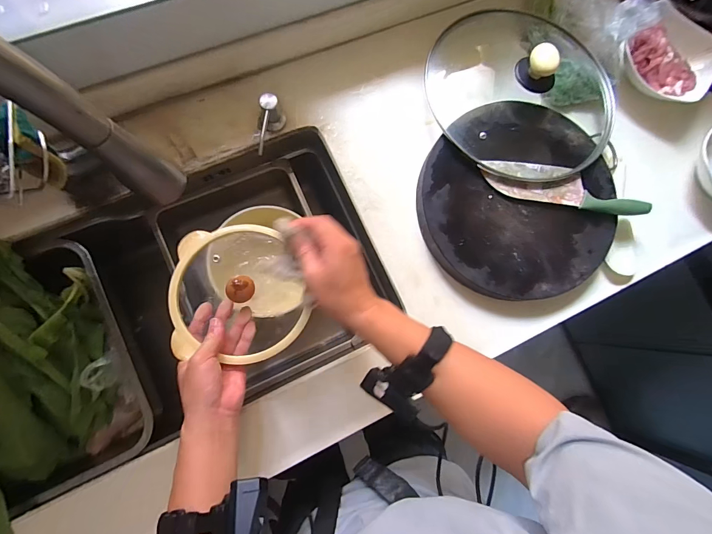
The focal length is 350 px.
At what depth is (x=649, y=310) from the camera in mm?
1011

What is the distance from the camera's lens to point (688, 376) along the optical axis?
97.0 centimetres

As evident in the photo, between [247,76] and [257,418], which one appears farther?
[247,76]

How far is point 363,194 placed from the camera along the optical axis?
56.9 centimetres

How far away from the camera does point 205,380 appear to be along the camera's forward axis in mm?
399

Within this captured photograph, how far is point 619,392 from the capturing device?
4.028 feet

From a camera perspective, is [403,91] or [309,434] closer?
[309,434]

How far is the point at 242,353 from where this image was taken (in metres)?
0.462

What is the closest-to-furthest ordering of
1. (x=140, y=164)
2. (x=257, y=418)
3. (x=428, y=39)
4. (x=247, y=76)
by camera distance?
(x=140, y=164), (x=257, y=418), (x=247, y=76), (x=428, y=39)

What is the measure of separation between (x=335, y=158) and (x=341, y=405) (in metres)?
0.386

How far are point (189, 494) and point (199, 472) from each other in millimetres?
20

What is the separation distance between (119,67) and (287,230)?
1.122 feet

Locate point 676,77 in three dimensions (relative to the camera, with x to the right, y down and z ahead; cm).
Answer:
(55.7, -33.0, 60.6)

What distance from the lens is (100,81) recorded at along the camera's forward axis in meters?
0.474

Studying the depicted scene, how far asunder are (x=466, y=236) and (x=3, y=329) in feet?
2.263

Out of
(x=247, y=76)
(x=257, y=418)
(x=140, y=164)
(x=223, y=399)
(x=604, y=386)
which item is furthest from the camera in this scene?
(x=604, y=386)

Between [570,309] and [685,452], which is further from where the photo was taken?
[685,452]

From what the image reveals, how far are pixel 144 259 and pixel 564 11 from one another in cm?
89.0

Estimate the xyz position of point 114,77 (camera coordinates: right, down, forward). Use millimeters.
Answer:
(-335, -263, 484)

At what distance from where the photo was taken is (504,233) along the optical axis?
21.53 inches

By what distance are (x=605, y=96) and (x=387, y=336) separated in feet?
1.893

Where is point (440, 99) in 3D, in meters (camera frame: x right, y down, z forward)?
(0.156, -0.309, 0.644)

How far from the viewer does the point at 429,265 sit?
561 mm
